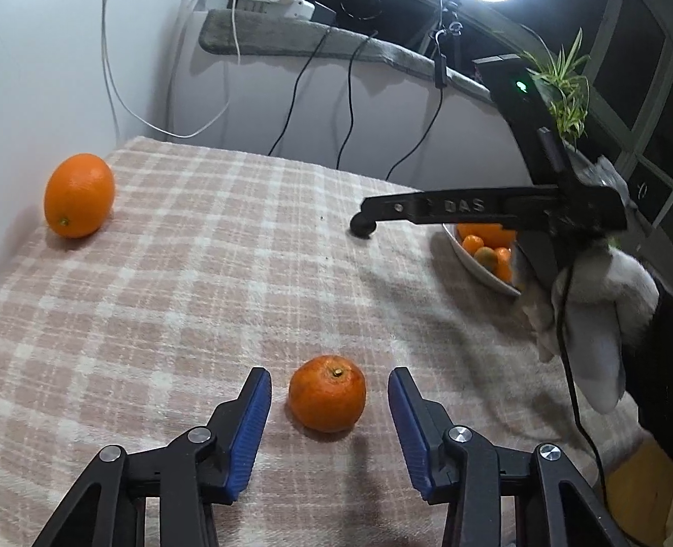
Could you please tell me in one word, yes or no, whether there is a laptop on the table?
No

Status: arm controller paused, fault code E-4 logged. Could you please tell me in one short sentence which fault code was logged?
The logged fault code is E-4.

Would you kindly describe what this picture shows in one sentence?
A table with a checked cloth holds orange fruit, some of it in a bowl, with open gripper jaws in the foreground and a black device held by a gloved hand on the right.

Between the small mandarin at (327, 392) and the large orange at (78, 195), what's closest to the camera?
The small mandarin

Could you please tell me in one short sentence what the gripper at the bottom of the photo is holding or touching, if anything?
The gripper isn't holding or touching anything.

